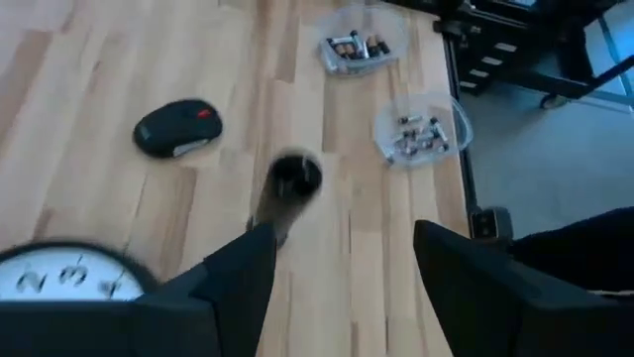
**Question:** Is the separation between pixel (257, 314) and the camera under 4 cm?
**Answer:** No.

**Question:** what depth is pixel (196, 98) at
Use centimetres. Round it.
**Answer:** Somewhere near 45 cm.

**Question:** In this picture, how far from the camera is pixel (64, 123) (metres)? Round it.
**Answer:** It's about 0.39 m away.

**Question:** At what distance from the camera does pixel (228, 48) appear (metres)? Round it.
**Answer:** 0.49 m.

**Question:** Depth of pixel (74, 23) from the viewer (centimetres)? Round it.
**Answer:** Depth: 44 cm.

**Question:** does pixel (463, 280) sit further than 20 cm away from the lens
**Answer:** No.

